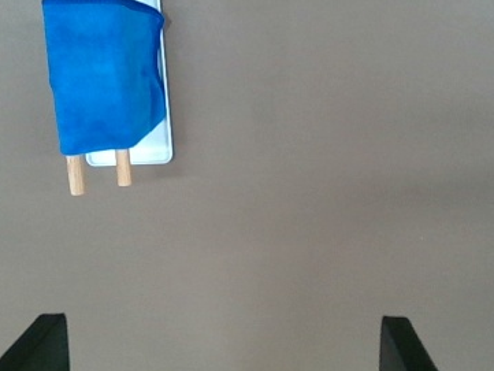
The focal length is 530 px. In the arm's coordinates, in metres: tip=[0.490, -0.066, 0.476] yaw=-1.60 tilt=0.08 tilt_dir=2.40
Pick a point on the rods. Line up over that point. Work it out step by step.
Rods: at (75, 175)
Where the gripper would land: (269, 141)
Gap right in the image ≈ -0.190 m
Gap up in the image ≈ -0.017 m
Image right, in the arm's axes = (cos(yaw), sin(yaw)) = (cos(-1.60), sin(-1.60)) = (-0.029, -1.000)
Image up, in the arm's axes = (-sin(yaw), cos(yaw)) = (1.000, -0.029)
Move = gap right × image right + gap up × image up = -0.190 × (-0.029, -1.000) + (-0.017) × (1.000, -0.029) = (-0.011, 0.190) m
New position = tip + move = (0.490, -0.066) + (-0.011, 0.190) = (0.479, 0.124) m
Distance to move = √((-0.011)² + 0.190²) = 0.190 m
Lined up before the move (within 0.02 m)? 0.190 ≥ 0.02, so no
